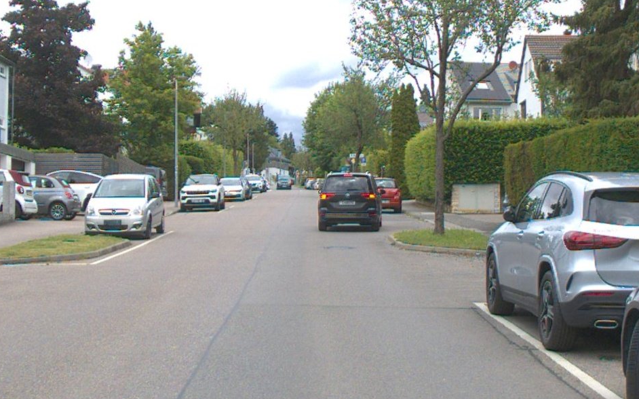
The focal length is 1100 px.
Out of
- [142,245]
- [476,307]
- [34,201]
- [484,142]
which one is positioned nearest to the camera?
[476,307]

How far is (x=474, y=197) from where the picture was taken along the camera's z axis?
153 ft

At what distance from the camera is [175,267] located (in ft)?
62.8

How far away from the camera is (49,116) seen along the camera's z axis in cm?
6166

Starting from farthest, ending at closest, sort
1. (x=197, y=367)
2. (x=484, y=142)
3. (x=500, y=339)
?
(x=484, y=142), (x=500, y=339), (x=197, y=367)

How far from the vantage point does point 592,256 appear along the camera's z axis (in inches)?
378

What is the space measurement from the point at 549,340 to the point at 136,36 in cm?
6201

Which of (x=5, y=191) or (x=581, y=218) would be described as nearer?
(x=581, y=218)

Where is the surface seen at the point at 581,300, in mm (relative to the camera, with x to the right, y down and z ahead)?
(2306, 847, 9687)

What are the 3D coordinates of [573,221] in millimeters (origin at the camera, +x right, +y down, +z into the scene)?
(2306, 190, 9980)

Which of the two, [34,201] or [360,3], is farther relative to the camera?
[34,201]

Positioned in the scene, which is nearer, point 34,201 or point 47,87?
point 34,201

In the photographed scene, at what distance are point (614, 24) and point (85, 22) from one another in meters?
43.9

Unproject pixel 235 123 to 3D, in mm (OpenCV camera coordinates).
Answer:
(-5991, -5184, 77696)

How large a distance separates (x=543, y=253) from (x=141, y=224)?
19.0m

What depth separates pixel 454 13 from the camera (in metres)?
23.6

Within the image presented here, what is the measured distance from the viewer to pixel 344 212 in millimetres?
30712

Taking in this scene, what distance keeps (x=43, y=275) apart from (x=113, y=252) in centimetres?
555

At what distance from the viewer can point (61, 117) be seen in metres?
62.7

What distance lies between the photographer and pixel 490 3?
22.7 metres

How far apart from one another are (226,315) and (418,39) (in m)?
12.6

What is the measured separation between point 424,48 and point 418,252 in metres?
5.77

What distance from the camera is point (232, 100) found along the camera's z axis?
79336 millimetres
